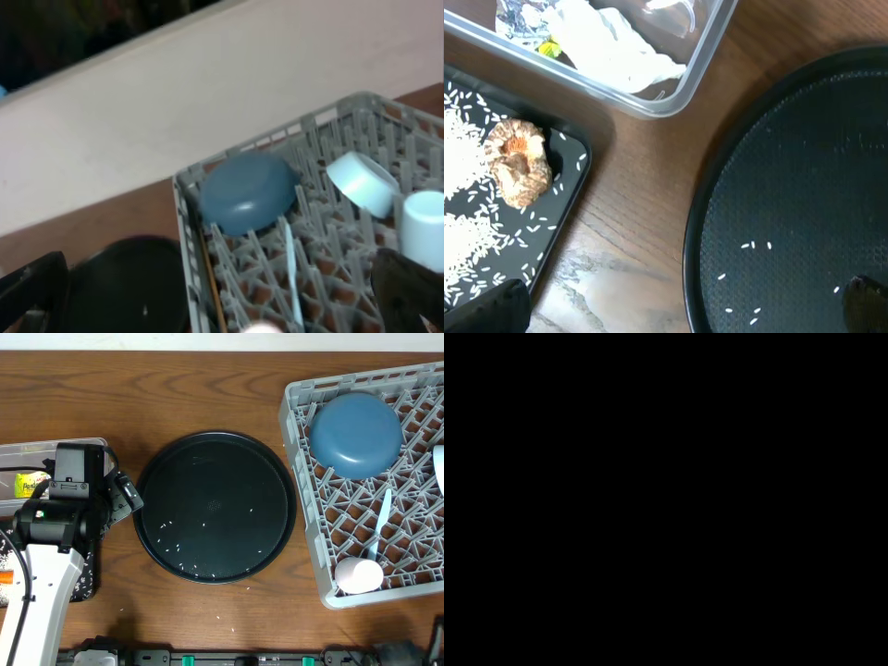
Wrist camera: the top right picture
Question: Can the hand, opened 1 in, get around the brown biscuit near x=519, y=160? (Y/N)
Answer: N

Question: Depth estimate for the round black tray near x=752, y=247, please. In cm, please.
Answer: 27.9

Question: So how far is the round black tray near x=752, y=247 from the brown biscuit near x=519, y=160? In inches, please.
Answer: 7.6

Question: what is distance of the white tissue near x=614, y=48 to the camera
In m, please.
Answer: 0.244

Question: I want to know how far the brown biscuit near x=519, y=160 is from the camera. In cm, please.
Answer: 24.3

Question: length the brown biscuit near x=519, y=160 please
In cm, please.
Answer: 6.6

